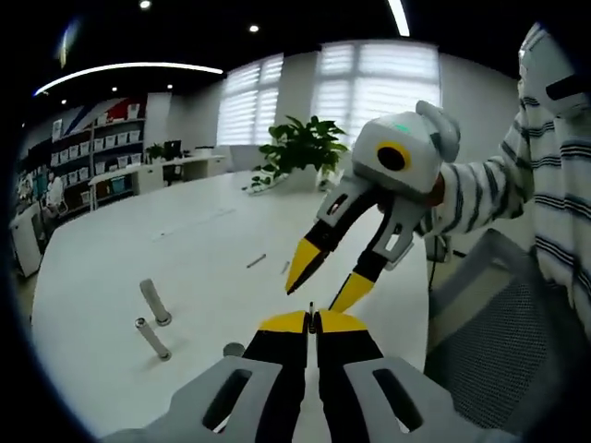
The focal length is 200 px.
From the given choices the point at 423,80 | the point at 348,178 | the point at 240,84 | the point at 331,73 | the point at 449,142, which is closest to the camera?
the point at 449,142

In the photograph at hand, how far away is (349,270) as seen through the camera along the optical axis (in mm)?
351

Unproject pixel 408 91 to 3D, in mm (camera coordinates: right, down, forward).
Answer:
(1206, -1618, 1719)

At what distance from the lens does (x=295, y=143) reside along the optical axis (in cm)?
82.0

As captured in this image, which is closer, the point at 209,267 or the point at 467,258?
the point at 467,258

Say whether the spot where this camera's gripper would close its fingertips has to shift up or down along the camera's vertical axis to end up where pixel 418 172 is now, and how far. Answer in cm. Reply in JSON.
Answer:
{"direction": "up", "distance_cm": 9.8}

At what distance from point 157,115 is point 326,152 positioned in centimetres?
507.1

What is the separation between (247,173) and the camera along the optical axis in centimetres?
125.3

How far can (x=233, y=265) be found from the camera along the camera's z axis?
0.33 m

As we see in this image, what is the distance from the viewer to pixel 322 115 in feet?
7.71

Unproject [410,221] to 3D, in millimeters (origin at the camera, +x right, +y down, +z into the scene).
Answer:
(88, -3, 153)

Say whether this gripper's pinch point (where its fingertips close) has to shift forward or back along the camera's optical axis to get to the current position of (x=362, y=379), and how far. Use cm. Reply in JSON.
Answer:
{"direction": "back", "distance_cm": 6.8}

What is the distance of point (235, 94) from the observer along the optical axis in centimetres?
304.6

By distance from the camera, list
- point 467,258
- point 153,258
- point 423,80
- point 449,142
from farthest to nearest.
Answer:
point 423,80
point 153,258
point 467,258
point 449,142

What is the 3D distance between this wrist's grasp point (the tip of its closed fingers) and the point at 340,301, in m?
0.04

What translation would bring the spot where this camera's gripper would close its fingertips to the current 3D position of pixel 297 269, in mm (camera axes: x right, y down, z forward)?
(-13, -21, 49)

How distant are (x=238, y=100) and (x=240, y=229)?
3745 mm

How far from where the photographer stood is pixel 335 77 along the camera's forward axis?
2.08 metres

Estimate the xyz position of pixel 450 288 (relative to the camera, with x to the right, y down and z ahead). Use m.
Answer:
(0.241, 0.107, 0.256)

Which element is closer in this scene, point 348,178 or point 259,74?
point 348,178

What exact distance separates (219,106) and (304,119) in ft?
7.65

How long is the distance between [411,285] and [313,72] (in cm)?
298.5

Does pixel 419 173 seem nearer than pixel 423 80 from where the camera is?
Yes

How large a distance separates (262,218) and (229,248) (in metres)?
0.18

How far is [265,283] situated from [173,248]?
23.6 centimetres

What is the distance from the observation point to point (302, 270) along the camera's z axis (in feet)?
0.53

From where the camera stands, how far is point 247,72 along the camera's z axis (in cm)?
277.4
